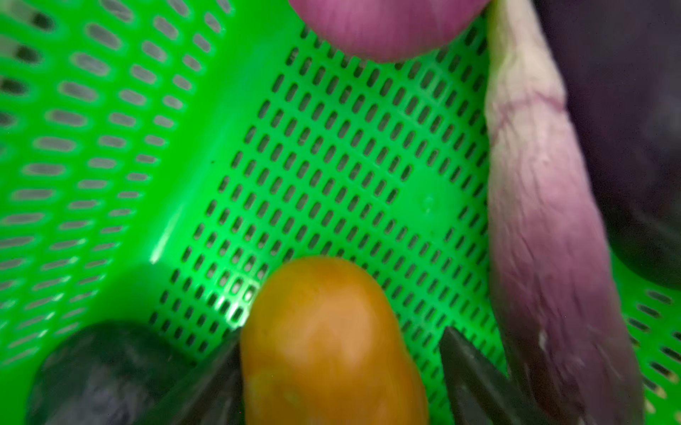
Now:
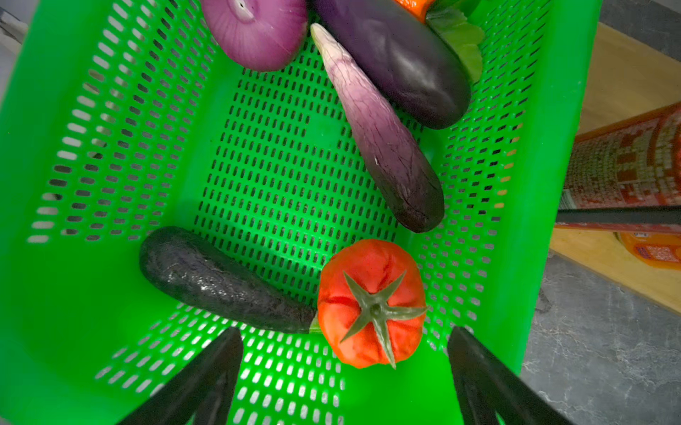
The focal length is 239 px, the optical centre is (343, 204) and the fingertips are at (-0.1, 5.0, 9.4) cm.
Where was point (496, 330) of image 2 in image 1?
out of view
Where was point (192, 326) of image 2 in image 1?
out of view
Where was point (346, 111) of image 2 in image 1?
[502, 202]
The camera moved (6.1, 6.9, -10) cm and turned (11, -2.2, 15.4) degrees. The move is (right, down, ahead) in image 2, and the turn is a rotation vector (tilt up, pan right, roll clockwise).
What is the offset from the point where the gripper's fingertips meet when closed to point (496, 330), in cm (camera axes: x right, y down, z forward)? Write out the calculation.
Match in image 1: out of view, so can't triangulate
Depth by eye ~ 11.4 cm
Right of the camera ~ 7.3 cm
Down from the camera ~ 5.6 cm
From the fingertips = (right, down, depth) - fingertips = (7.3, 5.6, 11.4) - (-0.1, 5.0, 9.4) = (7.4, 0.6, 2.0) cm
Between the fingers? no
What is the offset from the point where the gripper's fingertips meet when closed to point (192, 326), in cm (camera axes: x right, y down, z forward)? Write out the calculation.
Match in image 1: out of view, so can't triangulate
Depth by eye ~ 16.5 cm
Right of the camera ~ -10.5 cm
Down from the camera ~ 7.9 cm
From the fingertips = (right, down, depth) - fingertips = (-10.5, 7.9, 16.5) - (-0.1, 5.0, 9.4) = (-10.4, 2.9, 7.1) cm
Between the fingers? no
